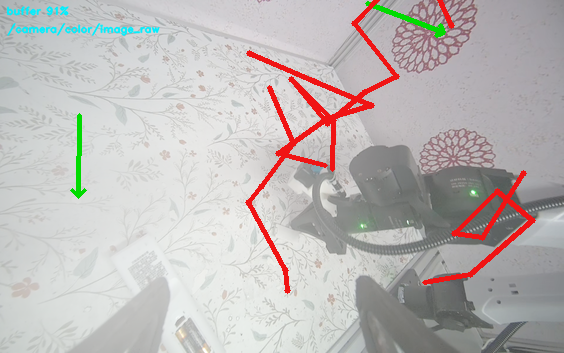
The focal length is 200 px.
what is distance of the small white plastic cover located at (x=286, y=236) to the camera around 0.391 m
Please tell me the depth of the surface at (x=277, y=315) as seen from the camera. around 0.323 m
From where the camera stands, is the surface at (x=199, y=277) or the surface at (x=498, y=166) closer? the surface at (x=199, y=277)
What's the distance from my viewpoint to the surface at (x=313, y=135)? around 0.567 m
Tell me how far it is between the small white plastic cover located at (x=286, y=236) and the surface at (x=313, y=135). around 0.296 m
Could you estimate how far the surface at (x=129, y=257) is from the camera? around 0.244 m
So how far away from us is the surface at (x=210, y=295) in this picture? around 0.287 m
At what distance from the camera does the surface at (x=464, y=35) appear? around 0.560 m
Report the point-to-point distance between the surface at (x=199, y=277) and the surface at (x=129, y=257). around 0.095 m
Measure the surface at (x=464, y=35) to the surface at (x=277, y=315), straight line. around 0.835 m
